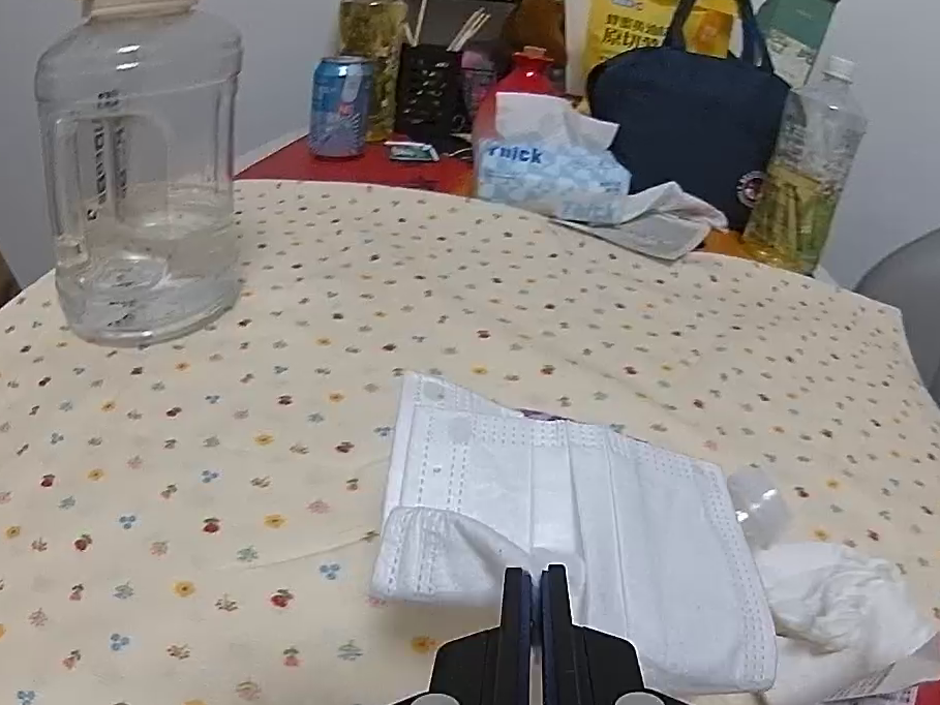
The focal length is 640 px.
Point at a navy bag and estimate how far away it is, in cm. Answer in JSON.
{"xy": [697, 120], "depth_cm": 61.0}
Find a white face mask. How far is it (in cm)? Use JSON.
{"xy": [490, 488], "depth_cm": 15.7}
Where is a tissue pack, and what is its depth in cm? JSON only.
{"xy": [582, 185], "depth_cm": 54.8}
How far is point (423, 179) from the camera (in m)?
0.633
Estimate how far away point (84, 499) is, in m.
0.222
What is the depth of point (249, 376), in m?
0.311
